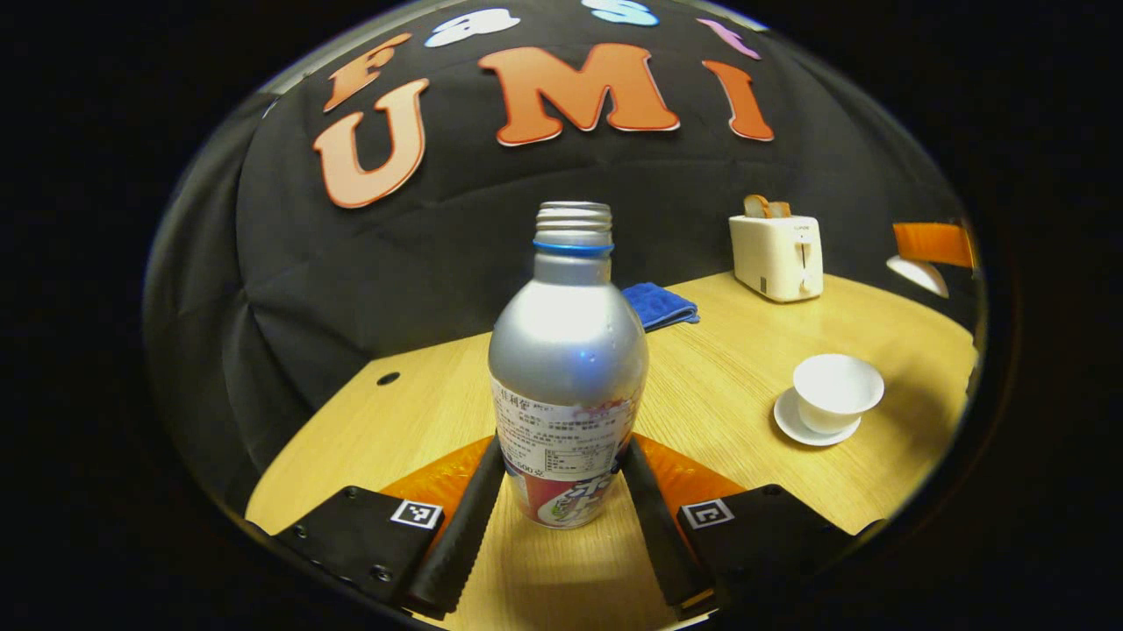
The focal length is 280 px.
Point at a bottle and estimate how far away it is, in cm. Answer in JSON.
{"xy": [567, 351], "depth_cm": 7.5}
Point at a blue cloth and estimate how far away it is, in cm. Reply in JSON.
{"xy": [661, 308], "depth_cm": 42.0}
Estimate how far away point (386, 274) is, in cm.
45.9
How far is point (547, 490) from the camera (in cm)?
9.7
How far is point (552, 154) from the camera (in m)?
0.41
